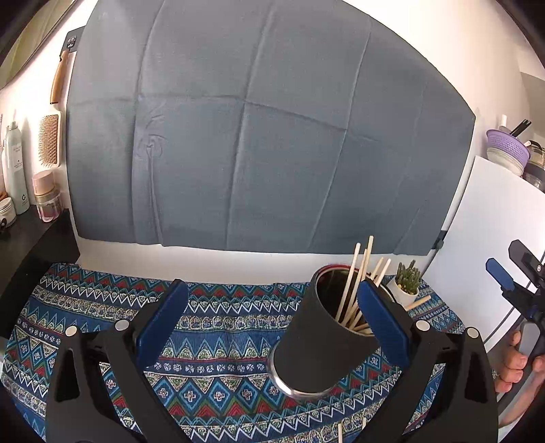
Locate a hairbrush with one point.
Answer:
(51, 136)

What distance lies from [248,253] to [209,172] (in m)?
0.206

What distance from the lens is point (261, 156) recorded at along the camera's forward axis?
370mm

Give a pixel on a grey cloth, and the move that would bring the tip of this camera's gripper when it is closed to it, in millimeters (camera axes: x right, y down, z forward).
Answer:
[255,136], offset (-28, -187, 220)

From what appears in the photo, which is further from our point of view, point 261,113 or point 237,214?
point 237,214

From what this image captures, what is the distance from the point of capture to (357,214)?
48.9 cm

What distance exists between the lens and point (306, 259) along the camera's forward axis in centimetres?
51.8

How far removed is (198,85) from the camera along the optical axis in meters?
0.282

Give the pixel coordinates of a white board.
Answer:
[494, 239]

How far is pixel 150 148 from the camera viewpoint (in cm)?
31.4

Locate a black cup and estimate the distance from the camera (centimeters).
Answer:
[320,344], 16.8 centimeters

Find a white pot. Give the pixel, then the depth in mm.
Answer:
[407,285], 358 mm

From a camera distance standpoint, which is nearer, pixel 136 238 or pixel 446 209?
pixel 136 238

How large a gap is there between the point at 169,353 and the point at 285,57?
0.507 m

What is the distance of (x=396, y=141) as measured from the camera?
1.359 feet

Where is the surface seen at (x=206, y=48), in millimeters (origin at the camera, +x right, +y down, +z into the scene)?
(-110, -293, 251)

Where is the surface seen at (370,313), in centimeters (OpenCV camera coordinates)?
(5.0, 4.6, 9.1)

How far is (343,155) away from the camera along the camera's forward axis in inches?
15.94

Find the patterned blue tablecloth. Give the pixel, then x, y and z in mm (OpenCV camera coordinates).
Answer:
[218,344], at (-77, 176, 260)

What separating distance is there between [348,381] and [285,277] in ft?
1.007

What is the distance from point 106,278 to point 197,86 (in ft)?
1.243

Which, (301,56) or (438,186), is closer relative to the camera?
(301,56)

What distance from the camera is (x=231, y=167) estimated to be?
0.368 meters
